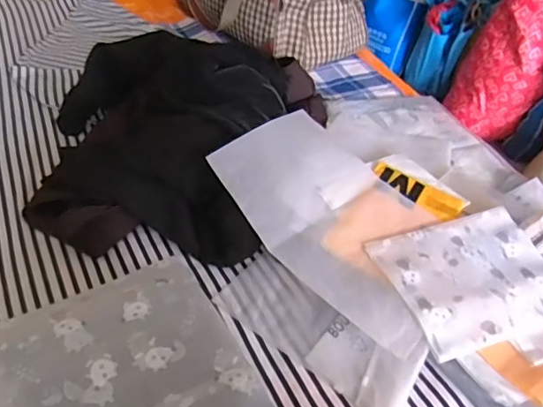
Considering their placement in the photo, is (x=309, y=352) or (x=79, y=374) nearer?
(x=79, y=374)

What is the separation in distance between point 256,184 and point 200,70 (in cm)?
22.1

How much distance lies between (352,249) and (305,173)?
0.15m

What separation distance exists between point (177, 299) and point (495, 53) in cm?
149.5

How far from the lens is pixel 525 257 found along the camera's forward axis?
865 millimetres

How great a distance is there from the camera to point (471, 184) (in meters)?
0.99

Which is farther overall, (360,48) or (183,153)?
(360,48)

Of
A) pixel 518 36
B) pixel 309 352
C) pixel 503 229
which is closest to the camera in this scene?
pixel 309 352

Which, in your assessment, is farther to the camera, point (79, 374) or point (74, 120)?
point (74, 120)

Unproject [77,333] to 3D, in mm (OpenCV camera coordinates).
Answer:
(-214, 143, 561)

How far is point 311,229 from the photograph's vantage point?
81.6 centimetres

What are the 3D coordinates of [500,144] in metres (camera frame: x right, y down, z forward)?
(0.812, -0.215, 1.917)

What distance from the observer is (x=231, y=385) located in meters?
0.54

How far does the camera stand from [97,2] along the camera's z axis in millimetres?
1409

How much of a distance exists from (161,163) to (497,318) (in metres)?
0.54

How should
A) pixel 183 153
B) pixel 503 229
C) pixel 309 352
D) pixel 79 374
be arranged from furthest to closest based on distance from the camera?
1. pixel 503 229
2. pixel 183 153
3. pixel 309 352
4. pixel 79 374

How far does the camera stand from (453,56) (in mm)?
1912

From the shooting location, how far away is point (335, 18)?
4.135ft

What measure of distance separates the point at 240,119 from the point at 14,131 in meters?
0.49

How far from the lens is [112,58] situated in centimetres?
99.9

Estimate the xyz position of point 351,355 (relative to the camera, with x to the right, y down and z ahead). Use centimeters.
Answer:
(10.7, 20.4, 72.2)

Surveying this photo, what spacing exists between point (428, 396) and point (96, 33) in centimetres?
110.4

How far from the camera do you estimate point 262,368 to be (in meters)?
0.71
